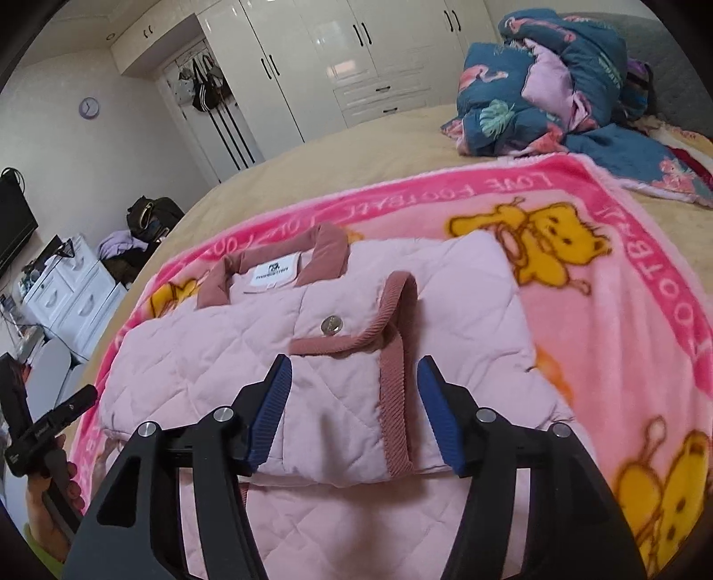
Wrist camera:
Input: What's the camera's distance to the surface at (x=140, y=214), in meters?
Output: 1.548 meters.
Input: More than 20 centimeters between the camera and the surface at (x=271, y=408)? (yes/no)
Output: No.
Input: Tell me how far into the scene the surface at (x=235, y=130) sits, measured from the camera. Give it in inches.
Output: 96.2 inches.
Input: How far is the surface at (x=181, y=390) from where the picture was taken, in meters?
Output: 0.198 meters.
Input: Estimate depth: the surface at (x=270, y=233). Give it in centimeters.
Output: 50.9 centimeters.
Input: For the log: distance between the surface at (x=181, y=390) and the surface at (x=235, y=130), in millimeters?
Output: 3165 millimeters.
